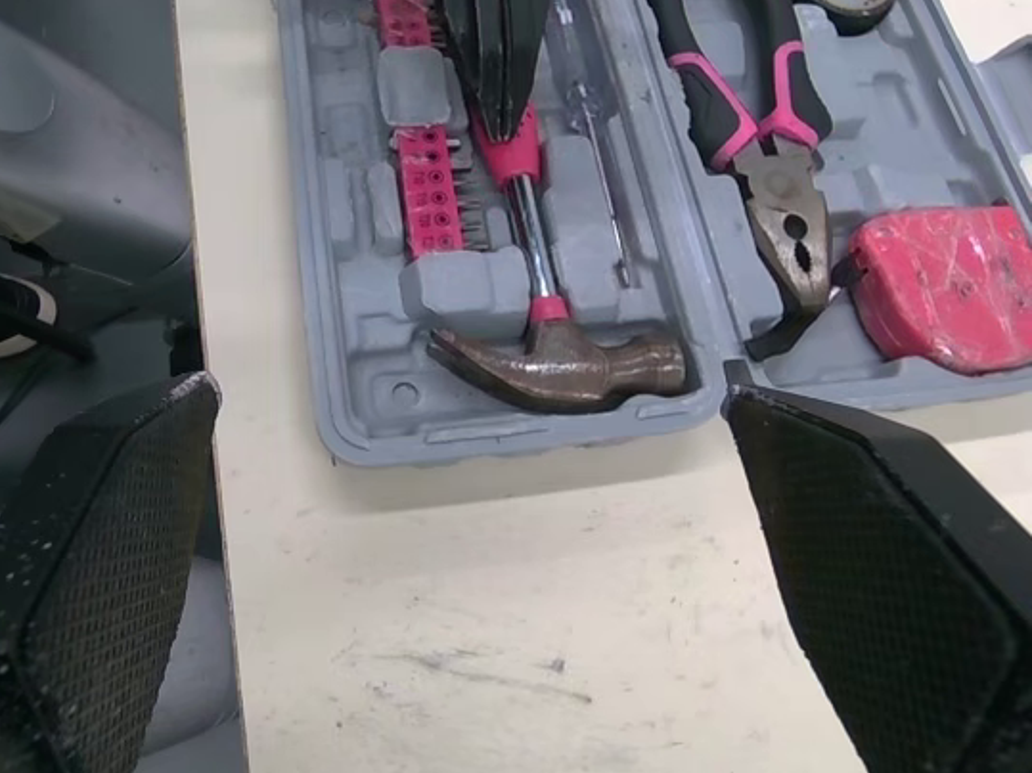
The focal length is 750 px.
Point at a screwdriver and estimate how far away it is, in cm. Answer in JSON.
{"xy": [569, 71], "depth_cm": 26.2}
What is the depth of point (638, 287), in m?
0.231
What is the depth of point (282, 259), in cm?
24.2
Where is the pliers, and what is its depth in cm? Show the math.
Position in the image: (766, 154)
Edges: (699, 150), (828, 113)
Size in pixels = sqrt((828 - 699)**2 + (150 - 113)**2) = 134 px
True size ~ 4.7 cm
Distance from the camera = focal length * true size / size in pixels = 750 * 4.7 / 134 = 26.3 cm
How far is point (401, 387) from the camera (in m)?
0.224
